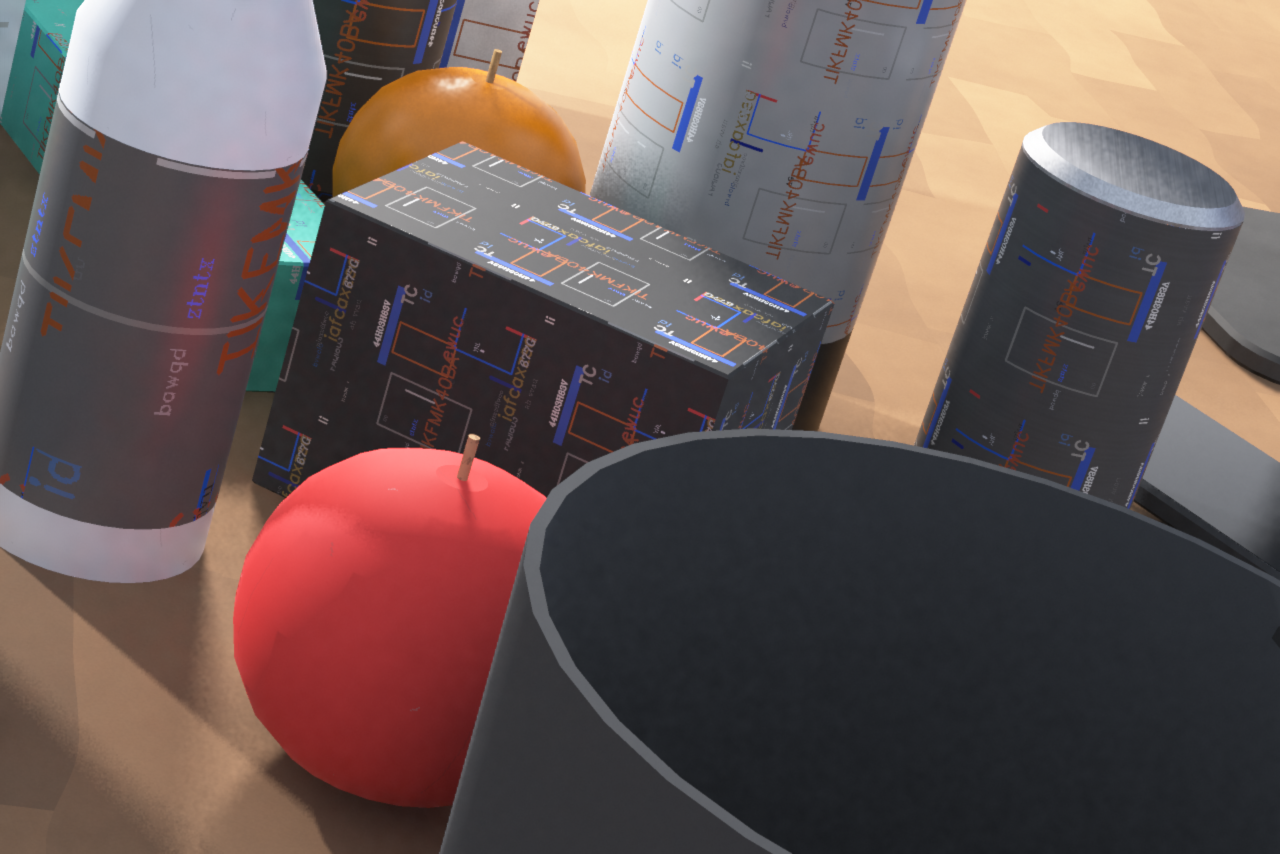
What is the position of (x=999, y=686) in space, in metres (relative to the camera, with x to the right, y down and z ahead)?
(0.079, 0.057, 0.679)

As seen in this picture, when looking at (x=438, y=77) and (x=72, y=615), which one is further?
(x=438, y=77)

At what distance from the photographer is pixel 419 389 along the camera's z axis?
0.787 metres

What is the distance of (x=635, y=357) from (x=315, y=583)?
13.5 cm

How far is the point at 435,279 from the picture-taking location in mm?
777

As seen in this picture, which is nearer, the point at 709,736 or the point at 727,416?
the point at 709,736

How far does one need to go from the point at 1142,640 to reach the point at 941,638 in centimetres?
4.3

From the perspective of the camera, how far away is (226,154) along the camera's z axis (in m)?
0.703

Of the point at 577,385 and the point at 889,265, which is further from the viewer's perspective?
the point at 889,265

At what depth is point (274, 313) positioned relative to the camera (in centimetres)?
85.5

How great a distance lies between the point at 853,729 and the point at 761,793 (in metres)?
0.025

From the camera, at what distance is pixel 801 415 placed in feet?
3.028

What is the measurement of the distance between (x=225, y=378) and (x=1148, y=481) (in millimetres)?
354

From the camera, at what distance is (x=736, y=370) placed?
2.487ft

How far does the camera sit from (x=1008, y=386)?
87.6 centimetres

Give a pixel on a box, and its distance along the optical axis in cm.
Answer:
(523, 329), 77.1 cm

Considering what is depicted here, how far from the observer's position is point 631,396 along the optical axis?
0.764 m

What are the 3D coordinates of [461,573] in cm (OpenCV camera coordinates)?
(-3.8, 3.1, 65.4)
